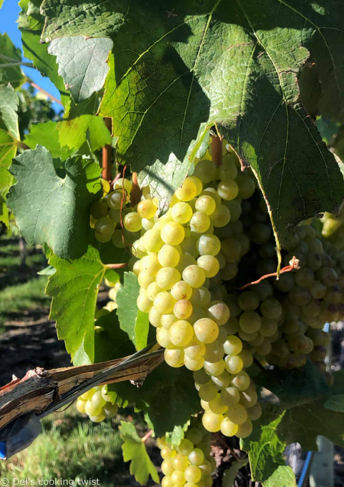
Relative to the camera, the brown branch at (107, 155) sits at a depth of 0.447 meters.
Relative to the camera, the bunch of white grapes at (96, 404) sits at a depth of 0.409 meters.
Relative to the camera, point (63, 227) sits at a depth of 0.378 meters.
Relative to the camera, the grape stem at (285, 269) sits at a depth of 0.364 meters.
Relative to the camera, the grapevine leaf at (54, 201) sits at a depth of 0.388 meters.
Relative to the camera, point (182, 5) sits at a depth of 0.304 meters.
